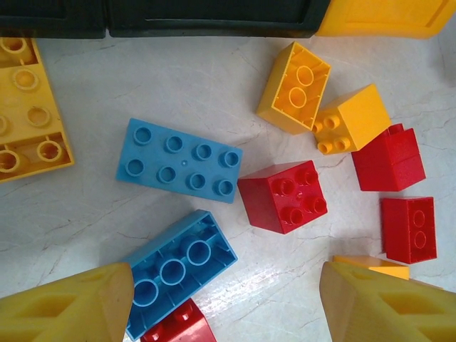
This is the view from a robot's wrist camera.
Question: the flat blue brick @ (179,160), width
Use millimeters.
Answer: 31 mm.

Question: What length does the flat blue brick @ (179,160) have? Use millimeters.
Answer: 63 mm.

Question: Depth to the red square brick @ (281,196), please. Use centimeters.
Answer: 14.7 cm.

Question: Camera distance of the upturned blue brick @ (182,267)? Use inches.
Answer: 5.6 in.

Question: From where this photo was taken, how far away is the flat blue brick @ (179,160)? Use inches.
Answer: 5.8 in.

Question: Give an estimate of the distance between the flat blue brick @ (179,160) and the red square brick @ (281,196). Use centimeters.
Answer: 5.6 cm.

